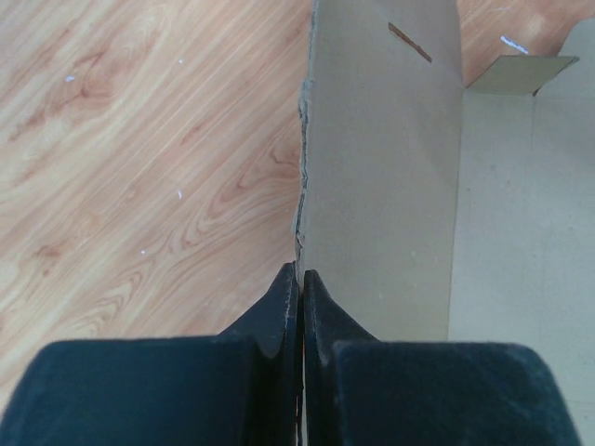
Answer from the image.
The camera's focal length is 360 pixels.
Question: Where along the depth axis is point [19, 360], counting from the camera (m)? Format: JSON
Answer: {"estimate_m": 0.351}

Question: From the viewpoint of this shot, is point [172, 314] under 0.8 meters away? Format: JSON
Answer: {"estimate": true}

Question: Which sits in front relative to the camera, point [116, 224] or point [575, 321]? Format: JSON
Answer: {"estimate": "point [575, 321]"}

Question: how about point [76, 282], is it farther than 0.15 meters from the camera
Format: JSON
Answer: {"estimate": true}

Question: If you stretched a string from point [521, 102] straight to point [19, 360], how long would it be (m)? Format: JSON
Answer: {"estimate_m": 0.519}

